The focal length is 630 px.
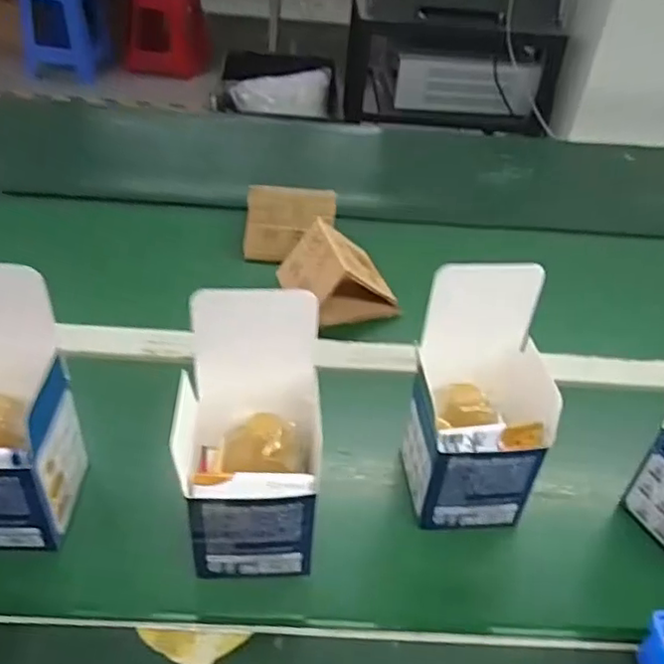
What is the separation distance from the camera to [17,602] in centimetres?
52.6

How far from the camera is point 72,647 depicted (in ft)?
1.291

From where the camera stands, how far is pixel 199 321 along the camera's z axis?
1.309ft

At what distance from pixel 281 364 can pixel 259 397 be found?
30mm

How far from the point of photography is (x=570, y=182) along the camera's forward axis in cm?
104.6

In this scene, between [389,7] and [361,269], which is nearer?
[361,269]

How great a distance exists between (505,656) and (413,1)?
201.9 centimetres

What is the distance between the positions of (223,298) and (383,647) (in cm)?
24.4

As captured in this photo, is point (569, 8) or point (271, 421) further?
point (569, 8)

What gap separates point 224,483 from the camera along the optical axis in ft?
1.272

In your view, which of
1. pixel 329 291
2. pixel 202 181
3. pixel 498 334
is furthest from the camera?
pixel 202 181

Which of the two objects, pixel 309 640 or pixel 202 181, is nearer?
pixel 309 640

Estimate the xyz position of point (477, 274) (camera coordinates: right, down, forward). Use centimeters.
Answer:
(10.2, -4.0, 44.0)

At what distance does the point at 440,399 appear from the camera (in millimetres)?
469

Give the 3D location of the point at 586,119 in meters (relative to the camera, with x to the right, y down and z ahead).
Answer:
(0.845, -0.703, 2.080)

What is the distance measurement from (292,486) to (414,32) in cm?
198.0

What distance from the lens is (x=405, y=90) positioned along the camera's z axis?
2138 mm

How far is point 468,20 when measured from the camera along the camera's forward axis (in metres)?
1.985

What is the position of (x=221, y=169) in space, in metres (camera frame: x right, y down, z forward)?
(-0.175, -0.256, 0.989)

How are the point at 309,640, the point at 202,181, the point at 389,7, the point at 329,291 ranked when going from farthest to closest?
the point at 389,7 → the point at 202,181 → the point at 329,291 → the point at 309,640

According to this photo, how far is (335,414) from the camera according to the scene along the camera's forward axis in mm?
741

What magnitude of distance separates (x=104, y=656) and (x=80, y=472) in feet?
0.443

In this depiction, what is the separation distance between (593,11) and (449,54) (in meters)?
0.455
